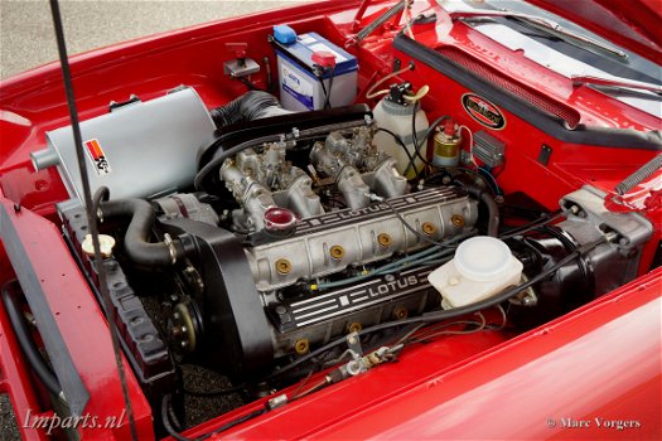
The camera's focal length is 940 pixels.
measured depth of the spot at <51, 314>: 139 centimeters
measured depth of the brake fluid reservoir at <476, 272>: 144 centimeters
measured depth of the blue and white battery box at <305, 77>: 197 centimeters
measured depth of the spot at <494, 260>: 145 centimeters
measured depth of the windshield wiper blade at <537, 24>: 187 centimeters
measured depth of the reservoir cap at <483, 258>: 145 centimeters
